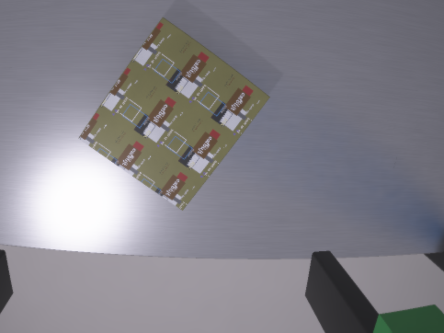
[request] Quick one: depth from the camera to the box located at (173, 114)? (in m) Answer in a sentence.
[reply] From the viewpoint of this photo, the box located at (173, 114) is 0.372 m away.
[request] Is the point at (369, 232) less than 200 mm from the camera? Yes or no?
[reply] no
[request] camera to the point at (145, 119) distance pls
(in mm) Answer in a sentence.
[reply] The point at (145, 119) is at a depth of 370 mm.
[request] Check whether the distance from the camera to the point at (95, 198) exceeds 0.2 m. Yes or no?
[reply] yes
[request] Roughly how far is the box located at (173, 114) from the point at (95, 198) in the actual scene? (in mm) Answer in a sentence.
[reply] As the crow flies, the box located at (173, 114) to the point at (95, 198) is 135 mm.
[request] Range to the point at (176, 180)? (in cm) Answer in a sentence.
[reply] Along the camera's viewing axis, the point at (176, 180) is 38.9 cm out.
